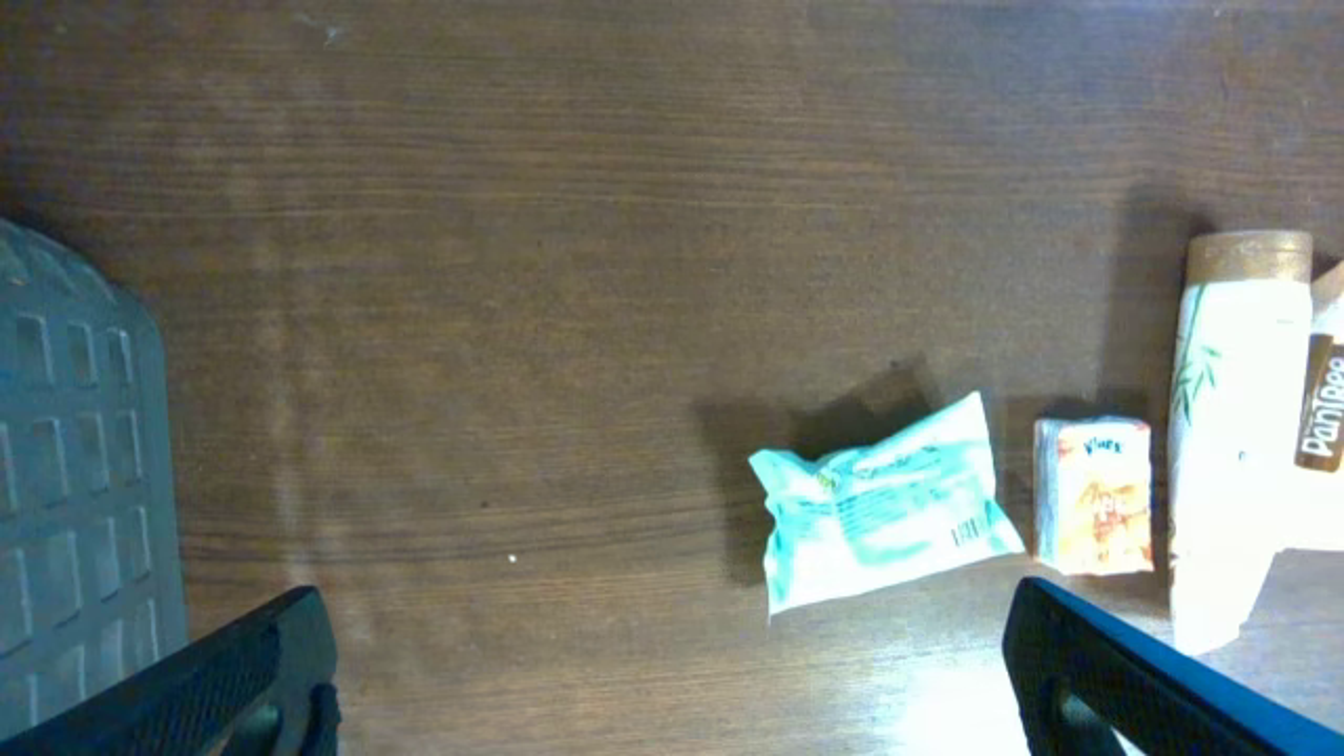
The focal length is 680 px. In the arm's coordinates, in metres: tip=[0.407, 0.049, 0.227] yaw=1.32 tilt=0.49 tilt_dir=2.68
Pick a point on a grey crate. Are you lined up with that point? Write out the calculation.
Grey crate: pixel (91, 568)
Spot straight below the gripper: (615, 458)
Gap right in the image ≈ -0.181 m
Gap up in the image ≈ -0.031 m
Image right, in the arm's axes = (cos(yaw), sin(yaw)) = (cos(1.32), sin(1.32)) = (0.248, 0.969)
Image up, in the arm's axes = (-sin(yaw), cos(yaw)) = (-0.969, 0.248)
Move = gap right × image right + gap up × image up = -0.181 × (0.248, 0.969) + (-0.031) × (-0.969, 0.248) = (-0.015, -0.183) m
Target = tip + move = (0.407, 0.049) + (-0.015, -0.183) = (0.392, -0.134) m
Distance to move = √((-0.015)² + (-0.183)²) = 0.184 m
Lined up (within 0.02 m)? 0.184 ≥ 0.02, so no
